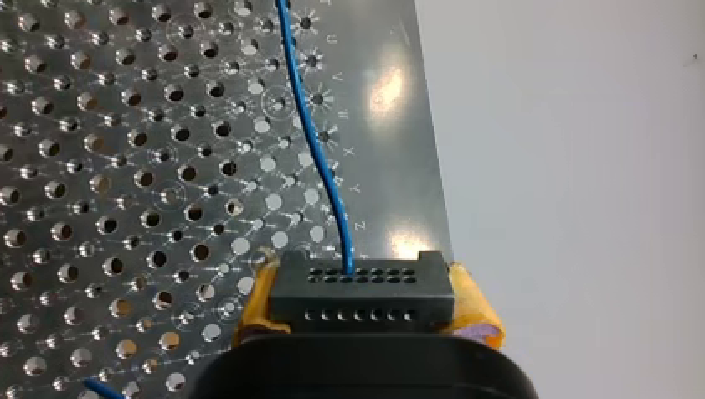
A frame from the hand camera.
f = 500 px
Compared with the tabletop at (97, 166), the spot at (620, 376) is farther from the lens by 5.7 cm.
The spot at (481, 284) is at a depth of 28.6 cm.
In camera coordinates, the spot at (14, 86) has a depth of 23.9 cm.
